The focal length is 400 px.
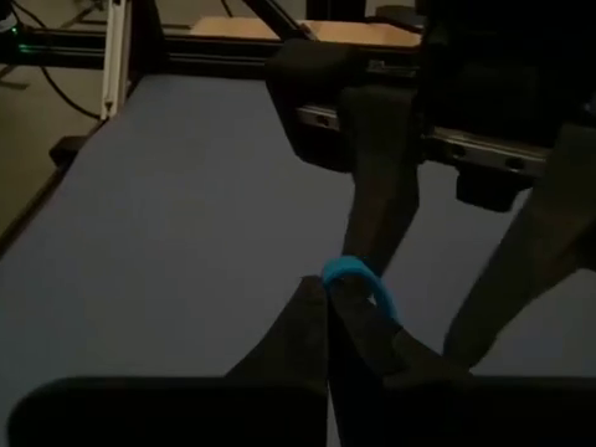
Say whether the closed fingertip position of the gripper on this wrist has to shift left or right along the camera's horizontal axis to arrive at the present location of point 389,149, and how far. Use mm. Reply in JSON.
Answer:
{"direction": "right", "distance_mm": 25}

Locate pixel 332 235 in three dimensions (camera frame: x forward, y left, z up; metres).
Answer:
(0.331, -0.028, -0.010)

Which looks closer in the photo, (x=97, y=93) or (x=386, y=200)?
(x=386, y=200)

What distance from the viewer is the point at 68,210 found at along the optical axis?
0.357m

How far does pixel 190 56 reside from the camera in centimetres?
51.7

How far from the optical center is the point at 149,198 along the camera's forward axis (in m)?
0.366

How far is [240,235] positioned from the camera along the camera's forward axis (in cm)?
33.4

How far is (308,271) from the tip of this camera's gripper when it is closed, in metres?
0.200

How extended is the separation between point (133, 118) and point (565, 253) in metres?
0.443

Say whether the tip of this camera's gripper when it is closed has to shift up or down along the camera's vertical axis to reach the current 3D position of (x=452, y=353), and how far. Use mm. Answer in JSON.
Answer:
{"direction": "down", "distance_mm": 20}

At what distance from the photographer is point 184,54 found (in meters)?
0.524

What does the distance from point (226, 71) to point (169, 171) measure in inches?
7.36

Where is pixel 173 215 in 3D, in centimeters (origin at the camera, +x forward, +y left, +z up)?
(35.1, 10.9, 0.7)

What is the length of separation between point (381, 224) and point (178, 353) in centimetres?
18.8

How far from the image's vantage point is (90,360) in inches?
10.39

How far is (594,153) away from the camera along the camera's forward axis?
0.117 m

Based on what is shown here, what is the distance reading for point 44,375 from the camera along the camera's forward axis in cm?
25.7

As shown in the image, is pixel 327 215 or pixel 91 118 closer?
pixel 327 215

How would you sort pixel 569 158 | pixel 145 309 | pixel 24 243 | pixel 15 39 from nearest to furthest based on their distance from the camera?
pixel 569 158
pixel 145 309
pixel 24 243
pixel 15 39

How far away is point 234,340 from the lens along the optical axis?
272mm

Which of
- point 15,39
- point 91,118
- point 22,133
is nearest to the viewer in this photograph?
point 91,118

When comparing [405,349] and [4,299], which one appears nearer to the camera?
[405,349]

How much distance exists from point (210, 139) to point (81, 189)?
0.134 m

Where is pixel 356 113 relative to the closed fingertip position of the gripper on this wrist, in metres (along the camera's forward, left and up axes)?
(0.040, -0.014, 0.059)

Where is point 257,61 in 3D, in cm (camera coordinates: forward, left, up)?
(50.3, 5.1, 20.2)

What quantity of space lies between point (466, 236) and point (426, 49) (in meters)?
0.212

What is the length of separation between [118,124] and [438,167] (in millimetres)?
343
